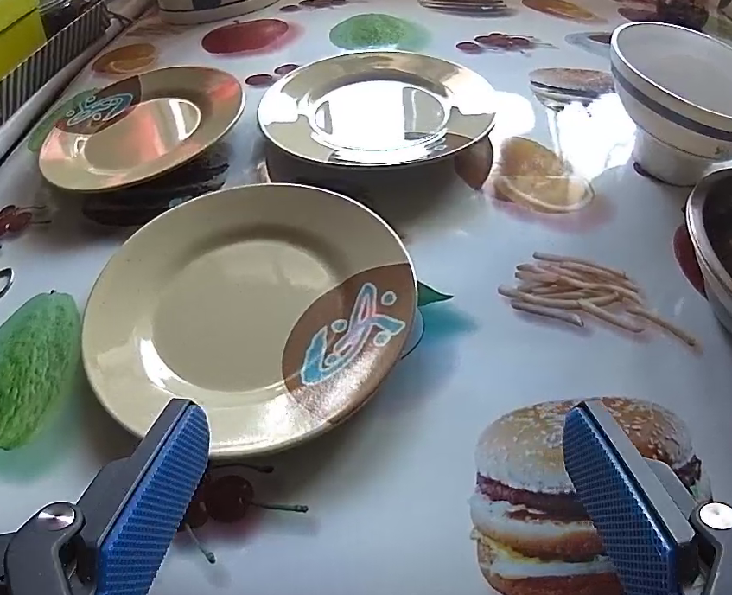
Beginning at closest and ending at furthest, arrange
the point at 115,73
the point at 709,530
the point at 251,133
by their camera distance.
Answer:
1. the point at 709,530
2. the point at 251,133
3. the point at 115,73

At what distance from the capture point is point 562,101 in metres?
0.341

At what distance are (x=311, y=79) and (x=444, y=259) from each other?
176mm

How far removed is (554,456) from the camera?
180mm

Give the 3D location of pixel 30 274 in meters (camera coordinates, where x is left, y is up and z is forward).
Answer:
(0.189, 0.010, 0.256)

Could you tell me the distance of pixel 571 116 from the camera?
0.328 m

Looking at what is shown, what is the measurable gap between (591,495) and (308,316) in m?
0.152

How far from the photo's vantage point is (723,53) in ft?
0.848

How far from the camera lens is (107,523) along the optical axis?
7.3 cm

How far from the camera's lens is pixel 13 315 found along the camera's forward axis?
0.238 m

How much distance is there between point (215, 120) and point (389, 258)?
0.166 m

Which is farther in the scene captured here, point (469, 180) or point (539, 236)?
point (469, 180)

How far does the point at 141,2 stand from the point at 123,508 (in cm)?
73.2

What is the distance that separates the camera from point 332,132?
306 millimetres

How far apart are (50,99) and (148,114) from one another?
0.673 ft

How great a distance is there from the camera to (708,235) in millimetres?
212

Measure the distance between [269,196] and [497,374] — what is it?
14.4 cm

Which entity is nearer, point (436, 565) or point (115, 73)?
point (436, 565)

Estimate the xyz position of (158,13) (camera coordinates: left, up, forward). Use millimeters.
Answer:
(246, 328, 524)

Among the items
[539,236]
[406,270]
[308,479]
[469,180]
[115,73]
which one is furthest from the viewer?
[115,73]

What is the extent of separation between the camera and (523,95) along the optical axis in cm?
34.7

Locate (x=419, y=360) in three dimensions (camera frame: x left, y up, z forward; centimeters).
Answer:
(-2.1, -2.5, 21.2)

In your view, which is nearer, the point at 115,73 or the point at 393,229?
the point at 393,229
